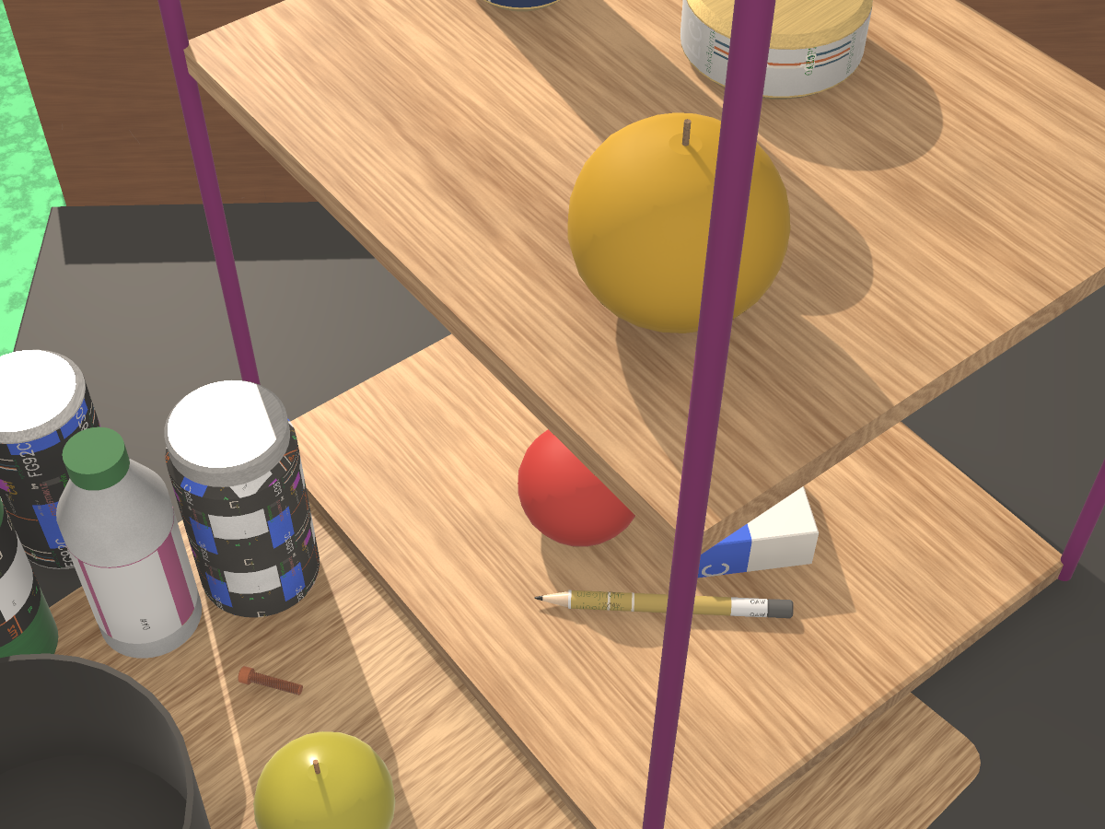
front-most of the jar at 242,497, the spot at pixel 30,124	the jar at 242,497
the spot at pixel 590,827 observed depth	78 cm
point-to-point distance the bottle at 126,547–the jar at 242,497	6 cm
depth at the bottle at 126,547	77 cm
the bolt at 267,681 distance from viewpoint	83 cm
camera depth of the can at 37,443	80 cm
